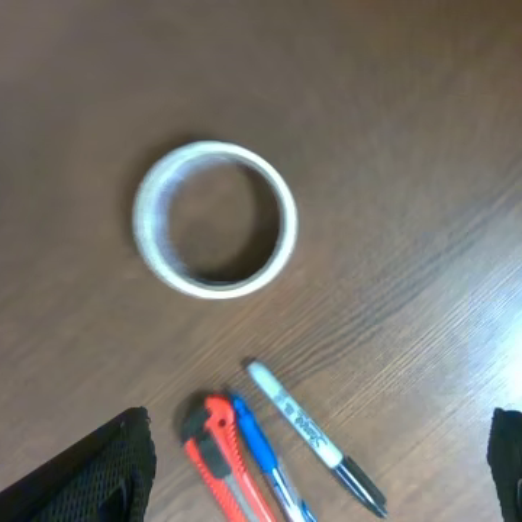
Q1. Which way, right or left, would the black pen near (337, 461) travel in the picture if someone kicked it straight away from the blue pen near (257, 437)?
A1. right

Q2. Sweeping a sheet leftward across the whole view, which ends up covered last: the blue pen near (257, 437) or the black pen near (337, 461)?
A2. the blue pen

